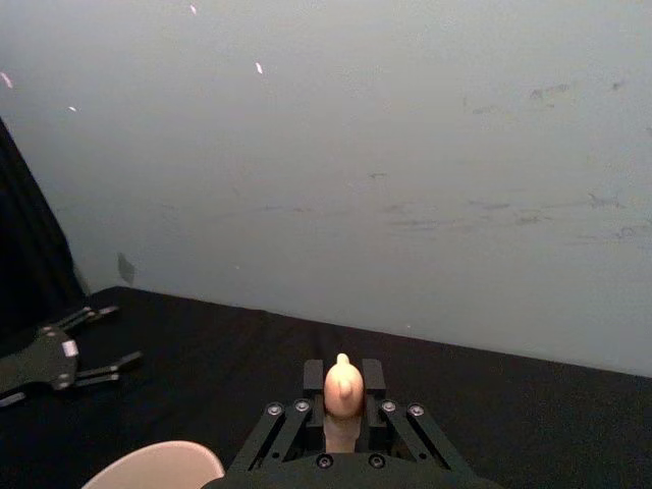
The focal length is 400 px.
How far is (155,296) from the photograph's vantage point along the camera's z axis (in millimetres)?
794

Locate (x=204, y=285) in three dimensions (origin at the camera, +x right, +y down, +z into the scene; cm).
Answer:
(-21.6, 7.4, 72.6)

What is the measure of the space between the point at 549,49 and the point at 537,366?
31.4 cm

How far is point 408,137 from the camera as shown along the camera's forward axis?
423 mm

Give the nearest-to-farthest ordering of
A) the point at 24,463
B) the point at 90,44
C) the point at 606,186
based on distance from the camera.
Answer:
the point at 606,186 → the point at 24,463 → the point at 90,44

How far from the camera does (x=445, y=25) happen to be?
36.1cm

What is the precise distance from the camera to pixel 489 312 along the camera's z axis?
0.461 metres

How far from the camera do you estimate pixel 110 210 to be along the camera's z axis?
77.8cm

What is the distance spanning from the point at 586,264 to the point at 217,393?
43.2cm

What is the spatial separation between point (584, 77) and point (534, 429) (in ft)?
1.018

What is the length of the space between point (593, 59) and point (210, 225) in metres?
0.529

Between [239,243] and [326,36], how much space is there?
0.331 metres

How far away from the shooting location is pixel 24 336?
742 millimetres

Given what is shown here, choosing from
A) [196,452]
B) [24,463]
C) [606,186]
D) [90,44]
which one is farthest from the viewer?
[90,44]

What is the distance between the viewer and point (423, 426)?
0.417 ft

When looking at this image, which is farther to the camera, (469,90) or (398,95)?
(398,95)

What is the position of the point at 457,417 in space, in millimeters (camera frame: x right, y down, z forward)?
(132, 170, 393)

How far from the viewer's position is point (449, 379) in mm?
439

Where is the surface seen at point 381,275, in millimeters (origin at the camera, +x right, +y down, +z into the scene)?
(74, 40, 517)

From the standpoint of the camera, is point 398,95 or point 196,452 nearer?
point 196,452

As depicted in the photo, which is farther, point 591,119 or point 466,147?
point 466,147

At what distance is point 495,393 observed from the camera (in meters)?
0.408

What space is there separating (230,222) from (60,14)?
0.413m
